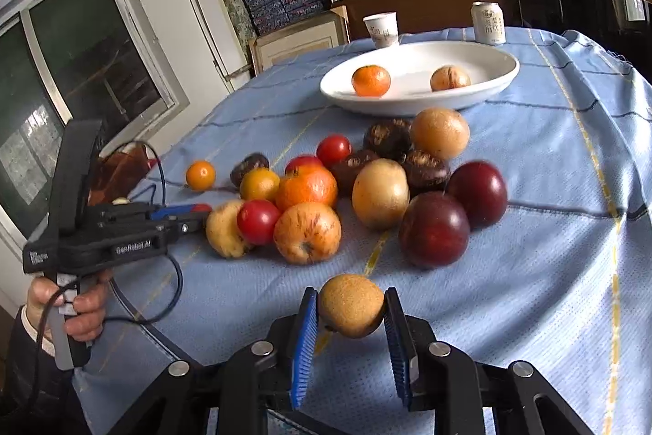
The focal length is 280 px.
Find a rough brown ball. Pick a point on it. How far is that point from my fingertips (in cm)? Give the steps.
Where the fingertips would meet: at (354, 302), depth: about 12.9 cm
Rough brown ball: at (351, 305), depth: about 10.4 cm
Forward = object depth - fingertip depth = 10.4 - 12.9 = -2.5 cm
Right of the fingertips: about -0.1 cm
Down from the fingertips: about -0.6 cm
Distance = sqrt(forward^2 + right^2 + down^2) = sqrt((-2.5)^2 + (-0.1)^2 + (-0.6)^2) = 2.6 cm
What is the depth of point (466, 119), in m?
0.249
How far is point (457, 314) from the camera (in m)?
0.124
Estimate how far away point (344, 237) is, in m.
0.184
